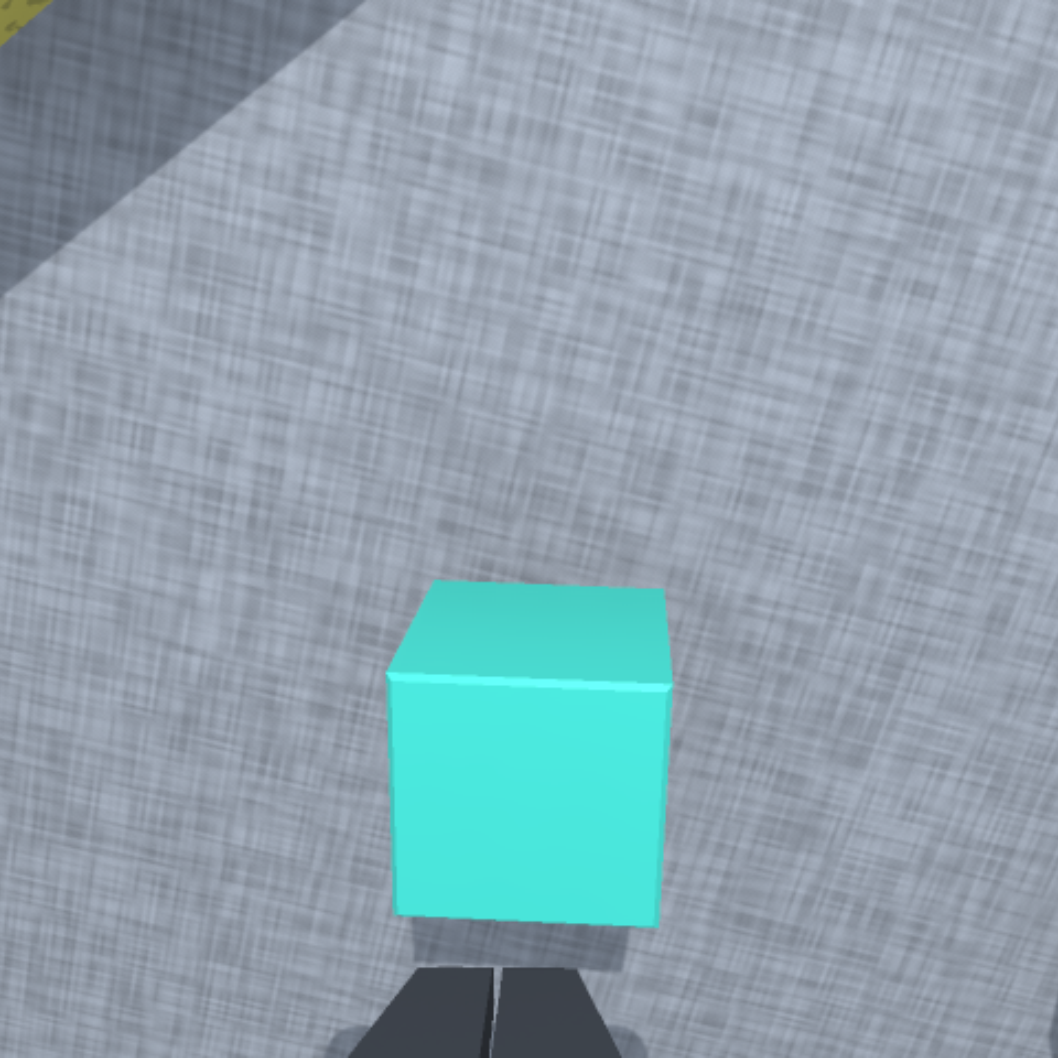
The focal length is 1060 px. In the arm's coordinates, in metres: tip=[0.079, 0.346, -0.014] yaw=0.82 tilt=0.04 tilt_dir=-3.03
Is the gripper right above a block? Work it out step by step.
Block: at (530, 754)
Spot straight below the gripper: (529, 803)
Gap right in the picture: about 0.000 m
Gap up in the picture: about 0.008 m
Picture right, in the arm's axes = (cos(yaw), sin(yaw)) = (cos(0.82), sin(0.82)) = (0.682, 0.731)
Picture up, in the arm's axes = (-sin(yaw), cos(yaw)) = (-0.731, 0.682)
Move = gap right * picture right + gap up * picture up = 0.000 * (0.682, 0.731) + 0.008 * (-0.731, 0.682) = (-0.006, 0.005) m
New position = tip + move = (0.079, 0.346) + (-0.006, 0.005) = (0.073, 0.351) m
Length of the move = sqrt((-0.006)^2 + 0.005^2) = 0.008 m
Lined up (within 0.02 m)? 0.008 < 0.02, so yes
